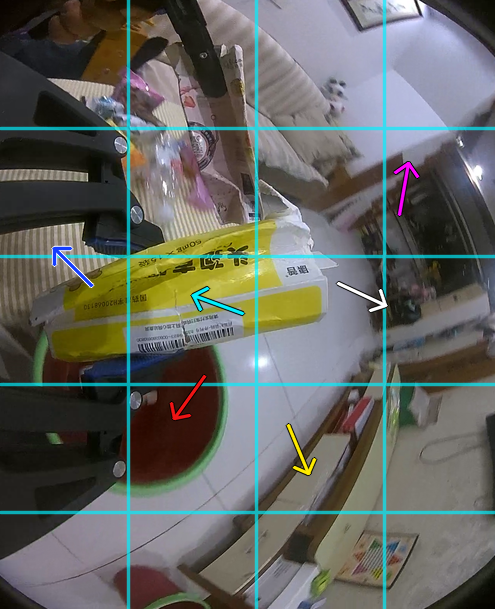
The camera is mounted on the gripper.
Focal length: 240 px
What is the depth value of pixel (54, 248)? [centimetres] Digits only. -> 20.6
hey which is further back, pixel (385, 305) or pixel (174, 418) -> pixel (385, 305)
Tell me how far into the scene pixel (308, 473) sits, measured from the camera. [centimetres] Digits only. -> 85.4
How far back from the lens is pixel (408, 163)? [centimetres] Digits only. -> 160.2
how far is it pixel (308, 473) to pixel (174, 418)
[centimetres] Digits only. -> 88.4
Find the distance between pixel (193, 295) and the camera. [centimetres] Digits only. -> 8.4
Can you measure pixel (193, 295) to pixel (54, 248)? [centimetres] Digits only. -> 25.0
